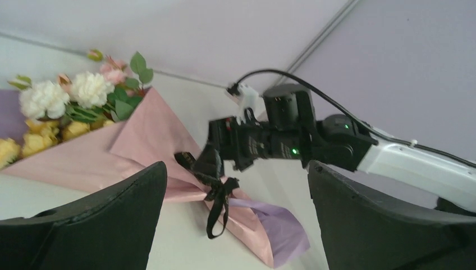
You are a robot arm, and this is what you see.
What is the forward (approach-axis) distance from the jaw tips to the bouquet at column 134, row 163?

14.5 cm

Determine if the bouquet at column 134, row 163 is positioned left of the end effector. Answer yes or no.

Yes

